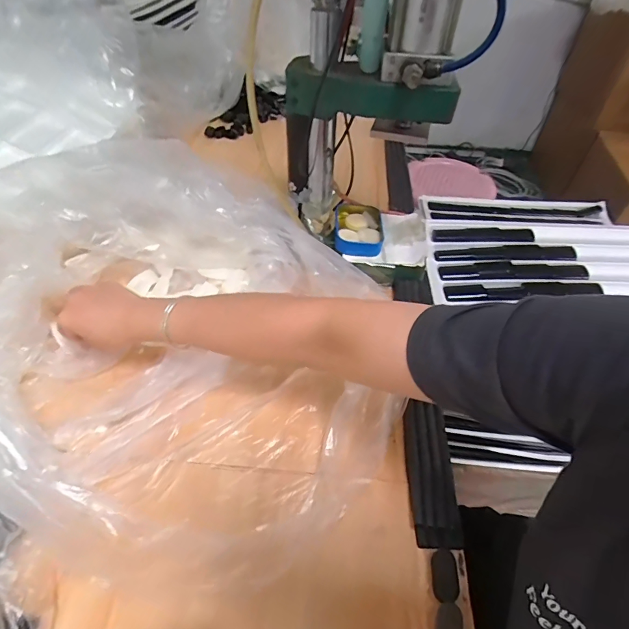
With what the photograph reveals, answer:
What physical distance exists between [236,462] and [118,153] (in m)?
0.401

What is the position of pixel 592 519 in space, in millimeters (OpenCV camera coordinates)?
(148, 109, 208)

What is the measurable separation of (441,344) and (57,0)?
2.515 feet

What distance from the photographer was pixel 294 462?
406 mm

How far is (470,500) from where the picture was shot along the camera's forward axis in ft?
2.593

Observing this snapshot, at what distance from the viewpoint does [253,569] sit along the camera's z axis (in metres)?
0.329

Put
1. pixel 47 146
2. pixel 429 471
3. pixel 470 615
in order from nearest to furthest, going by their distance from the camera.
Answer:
1. pixel 470 615
2. pixel 429 471
3. pixel 47 146

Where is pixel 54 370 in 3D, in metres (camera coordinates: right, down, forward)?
(-0.293, 0.064, 0.452)

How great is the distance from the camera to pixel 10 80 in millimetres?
678

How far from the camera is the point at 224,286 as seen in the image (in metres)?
0.542

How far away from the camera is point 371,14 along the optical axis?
0.379 meters

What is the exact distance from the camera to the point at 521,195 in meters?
2.508

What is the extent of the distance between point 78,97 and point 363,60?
50.4 centimetres

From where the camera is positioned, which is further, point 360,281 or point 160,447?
point 360,281

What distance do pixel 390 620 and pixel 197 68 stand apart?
1.095m

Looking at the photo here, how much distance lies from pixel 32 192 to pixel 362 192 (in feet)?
1.790

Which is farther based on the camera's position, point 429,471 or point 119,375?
point 119,375

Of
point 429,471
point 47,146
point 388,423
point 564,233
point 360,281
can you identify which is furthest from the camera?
point 564,233

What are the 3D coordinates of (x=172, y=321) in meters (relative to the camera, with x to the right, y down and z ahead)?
(-0.143, 0.007, 0.400)

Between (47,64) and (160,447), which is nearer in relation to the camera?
(160,447)

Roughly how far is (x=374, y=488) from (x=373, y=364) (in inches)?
5.69

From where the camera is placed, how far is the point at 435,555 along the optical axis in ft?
1.154

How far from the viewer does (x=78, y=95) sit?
25.74 inches
